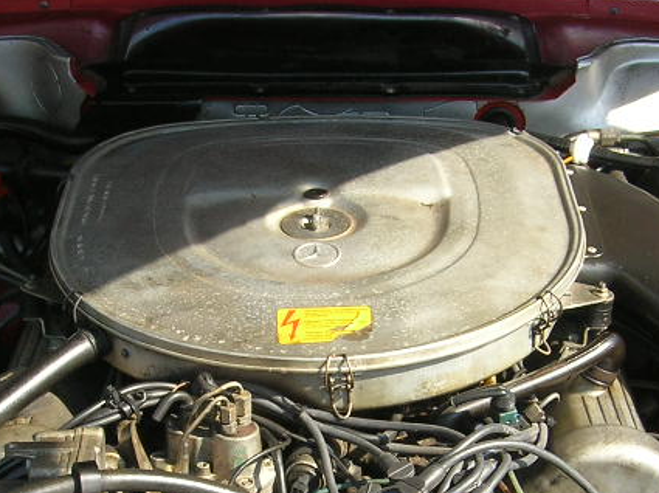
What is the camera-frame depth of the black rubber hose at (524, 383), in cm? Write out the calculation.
Opposite edges: (442, 417), (621, 344)
True span parallel to the image plane ≈ 16.2 cm
Span in the image = sqrt((621 - 442)^2 + (417 - 344)^2) = 193 px
Focal length ≈ 1560 px
Depth = focal length * true span / span in the image = 1560 * 16.2 / 193 = 130.9 cm
